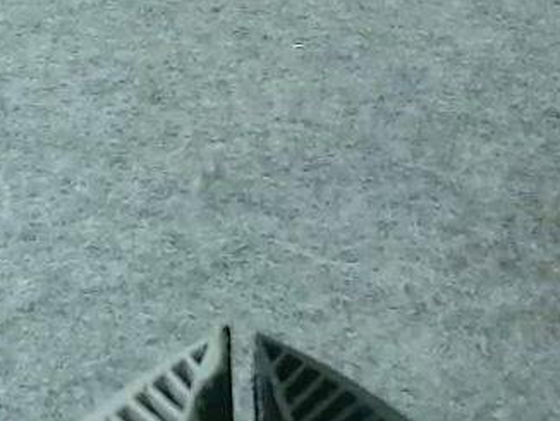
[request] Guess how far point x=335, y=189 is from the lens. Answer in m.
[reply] Point x=335, y=189 sits about 0.273 meters away.
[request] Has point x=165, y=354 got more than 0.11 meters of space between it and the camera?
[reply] Yes
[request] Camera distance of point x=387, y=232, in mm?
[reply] Somewhere near 261 millimeters.
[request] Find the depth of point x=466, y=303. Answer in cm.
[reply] I'd say 24.4 centimeters.
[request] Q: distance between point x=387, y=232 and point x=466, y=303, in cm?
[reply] I get 3.6 centimeters.
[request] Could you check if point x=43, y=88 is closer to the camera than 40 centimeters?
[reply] Yes
